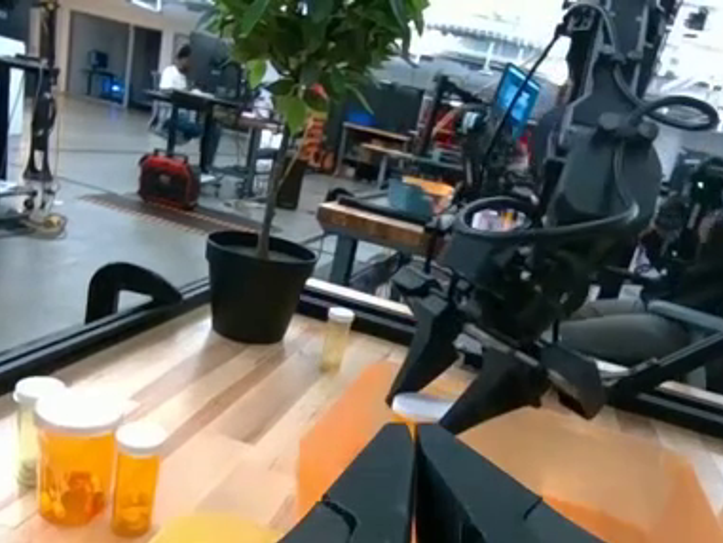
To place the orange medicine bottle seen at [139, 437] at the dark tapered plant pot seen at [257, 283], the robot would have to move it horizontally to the right in the image.
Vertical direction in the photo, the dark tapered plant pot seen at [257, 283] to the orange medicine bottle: down.
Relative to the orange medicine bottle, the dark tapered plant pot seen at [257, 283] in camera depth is farther.
